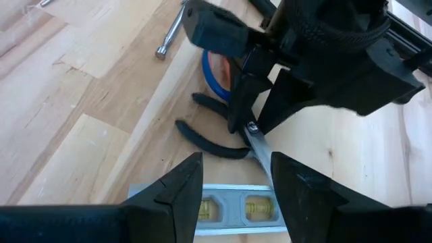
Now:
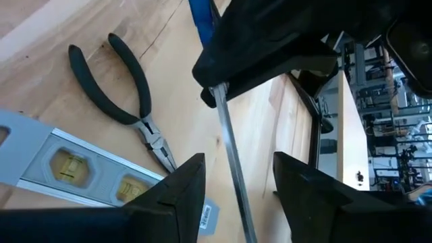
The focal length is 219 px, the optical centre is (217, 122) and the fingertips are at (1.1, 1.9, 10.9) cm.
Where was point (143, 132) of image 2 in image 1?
[257, 158]
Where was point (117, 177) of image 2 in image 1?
[241, 201]
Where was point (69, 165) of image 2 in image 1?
[202, 207]
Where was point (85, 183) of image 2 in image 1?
[219, 216]
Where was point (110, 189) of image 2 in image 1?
[239, 213]
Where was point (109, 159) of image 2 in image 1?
[229, 190]
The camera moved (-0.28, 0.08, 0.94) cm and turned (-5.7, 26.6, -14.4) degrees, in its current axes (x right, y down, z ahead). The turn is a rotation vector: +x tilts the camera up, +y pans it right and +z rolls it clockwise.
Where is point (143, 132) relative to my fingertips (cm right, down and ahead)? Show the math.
Match in image 1: (257, 158)
Lens distortion: small
Corrected for the turn = (257, 158) rotated by (5.7, -26.6, 14.4) degrees = (146, 132)
Shift in x = 146 - 143 = 3 px, too small to triangulate
Depth by eye ≈ 20.0 cm
Right of the camera = (x - centre x) · depth / focal length = (143 - 217) · 20.0 / 219 = -6.8 cm
Down from the camera = (y - centre y) · depth / focal length = (132 - 122) · 20.0 / 219 = 0.9 cm
Offset = (right, down, depth) - fingertips = (-6.8, 0.9, 20.0) - (1.1, 1.9, 10.9) = (-7.9, -1.0, 9.1) cm
Would the fingertips close on that exact spot? no
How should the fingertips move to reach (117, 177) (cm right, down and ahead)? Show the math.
Match in image 1: (241, 201)
Lens distortion: small
Corrected for the turn = (241, 201) rotated by (5.7, -26.6, 14.4) degrees = (118, 173)
Shift in y = 173 - 177 = -4 px, too small to triangulate
Depth by eye ≈ 17.1 cm
Right of the camera = (x - centre x) · depth / focal length = (117 - 217) · 17.1 / 219 = -7.8 cm
Down from the camera = (y - centre y) · depth / focal length = (177 - 122) · 17.1 / 219 = 4.3 cm
Offset = (right, down, depth) - fingertips = (-7.8, 4.3, 17.1) - (1.1, 1.9, 10.9) = (-8.9, 2.4, 6.2) cm
Would the fingertips close on that exact spot? no
